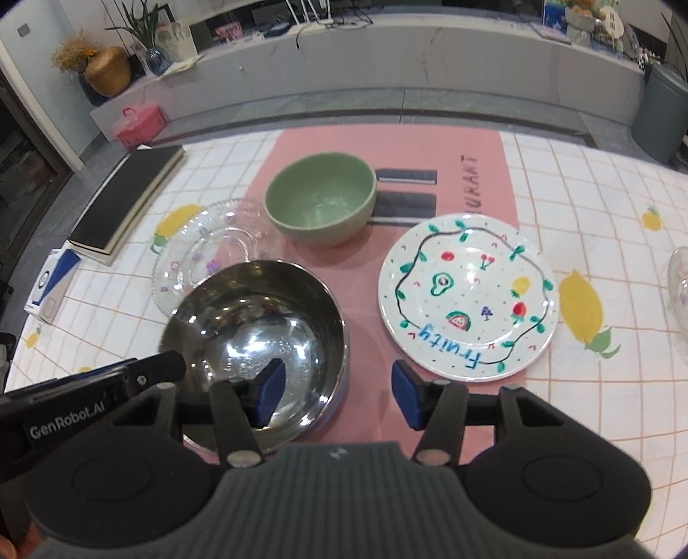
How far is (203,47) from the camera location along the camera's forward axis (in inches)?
51.46

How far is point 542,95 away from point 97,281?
1576mm

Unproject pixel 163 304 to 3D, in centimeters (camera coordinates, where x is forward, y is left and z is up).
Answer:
(29.5, 17.9, -1.5)

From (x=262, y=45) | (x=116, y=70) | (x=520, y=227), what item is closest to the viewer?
(x=520, y=227)

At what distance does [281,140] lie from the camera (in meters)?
0.41

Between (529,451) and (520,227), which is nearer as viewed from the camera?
(529,451)

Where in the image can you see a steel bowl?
(258, 336)

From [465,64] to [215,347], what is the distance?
137.3 centimetres

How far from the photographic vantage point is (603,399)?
177 millimetres

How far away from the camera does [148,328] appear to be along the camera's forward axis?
291 mm

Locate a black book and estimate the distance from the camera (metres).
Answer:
(125, 198), 0.390 metres

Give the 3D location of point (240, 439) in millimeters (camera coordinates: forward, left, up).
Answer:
(63, 22, -33)

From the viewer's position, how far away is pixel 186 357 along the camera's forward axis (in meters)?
0.17

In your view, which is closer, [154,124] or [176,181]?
[176,181]

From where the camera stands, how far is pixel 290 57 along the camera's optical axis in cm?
113.0

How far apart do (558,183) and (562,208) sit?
0.137 feet

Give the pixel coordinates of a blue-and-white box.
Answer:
(52, 284)

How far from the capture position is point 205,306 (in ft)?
0.61

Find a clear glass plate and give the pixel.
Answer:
[202,254]

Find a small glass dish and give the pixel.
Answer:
(680, 293)

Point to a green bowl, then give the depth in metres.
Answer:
[320, 198], 0.303 metres

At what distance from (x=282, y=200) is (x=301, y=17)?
141.8cm

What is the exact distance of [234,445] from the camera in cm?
6.0
